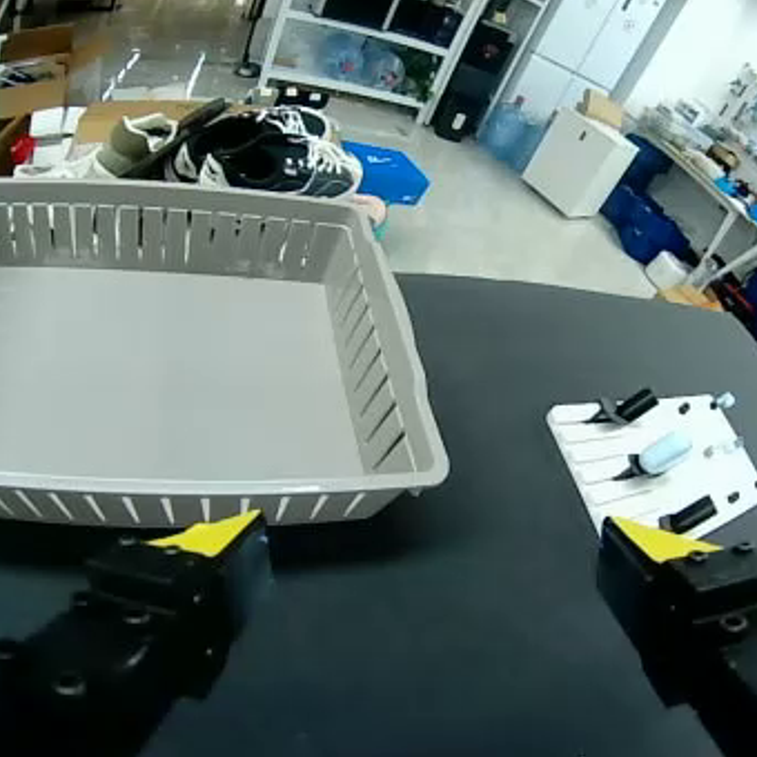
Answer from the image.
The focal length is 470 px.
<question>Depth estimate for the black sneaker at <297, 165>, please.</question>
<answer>589 mm</answer>
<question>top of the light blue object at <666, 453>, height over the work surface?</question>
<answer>62 mm</answer>
